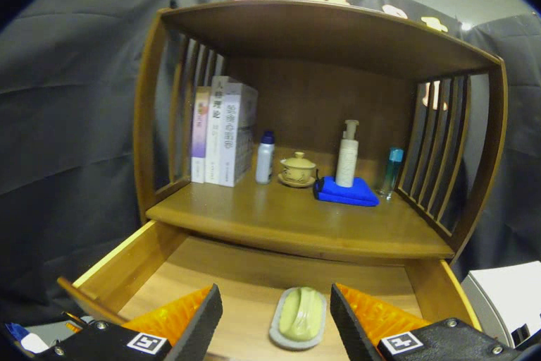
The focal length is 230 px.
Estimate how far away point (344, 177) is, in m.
0.534
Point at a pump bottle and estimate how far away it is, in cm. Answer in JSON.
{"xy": [347, 154], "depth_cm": 51.7}
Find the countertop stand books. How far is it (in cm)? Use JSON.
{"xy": [224, 132], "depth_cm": 44.8}
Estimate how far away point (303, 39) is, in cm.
35.0
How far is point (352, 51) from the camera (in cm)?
37.2
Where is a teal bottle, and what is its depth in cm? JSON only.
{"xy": [391, 173], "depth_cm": 50.9}
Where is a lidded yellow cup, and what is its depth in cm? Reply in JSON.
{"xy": [299, 168], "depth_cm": 50.2}
